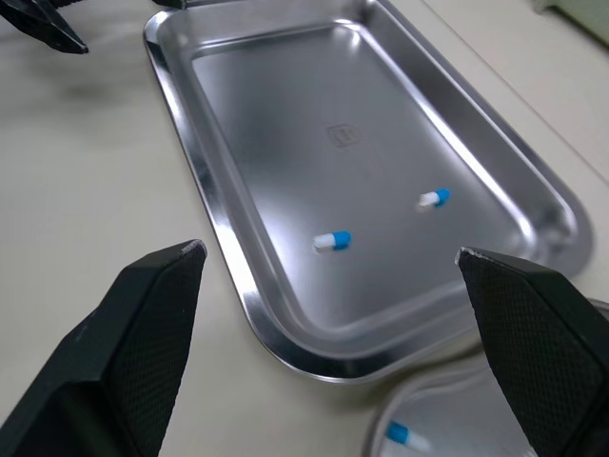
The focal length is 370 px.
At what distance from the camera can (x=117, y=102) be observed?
26.1cm

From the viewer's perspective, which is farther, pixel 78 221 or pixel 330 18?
pixel 330 18

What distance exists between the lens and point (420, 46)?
0.996ft

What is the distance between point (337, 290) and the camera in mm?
204

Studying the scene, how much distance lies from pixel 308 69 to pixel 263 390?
0.247m

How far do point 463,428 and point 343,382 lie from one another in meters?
0.061

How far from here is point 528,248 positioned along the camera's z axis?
23.1cm

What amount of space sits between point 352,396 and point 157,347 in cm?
12.5

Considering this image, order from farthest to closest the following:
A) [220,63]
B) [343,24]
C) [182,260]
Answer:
[343,24]
[220,63]
[182,260]

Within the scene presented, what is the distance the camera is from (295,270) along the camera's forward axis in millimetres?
208

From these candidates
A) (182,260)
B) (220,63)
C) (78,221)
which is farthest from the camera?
(220,63)

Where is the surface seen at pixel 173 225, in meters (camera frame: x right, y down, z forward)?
(-0.075, -0.003, 0.215)

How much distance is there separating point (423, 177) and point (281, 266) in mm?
121

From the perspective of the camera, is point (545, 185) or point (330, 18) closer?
point (545, 185)

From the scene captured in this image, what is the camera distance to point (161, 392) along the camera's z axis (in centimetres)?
7.0

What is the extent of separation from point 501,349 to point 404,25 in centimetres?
31.6

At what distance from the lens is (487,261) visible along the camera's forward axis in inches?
3.49

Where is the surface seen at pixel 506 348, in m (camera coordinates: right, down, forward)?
(0.044, 0.025, 0.079)

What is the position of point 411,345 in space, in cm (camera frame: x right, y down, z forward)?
(4.9, 5.2, 16.7)

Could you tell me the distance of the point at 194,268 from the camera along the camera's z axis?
0.093 metres

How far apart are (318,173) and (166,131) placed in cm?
10.8

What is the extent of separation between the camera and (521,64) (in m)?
0.341

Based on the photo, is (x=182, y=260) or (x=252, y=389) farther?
(x=252, y=389)
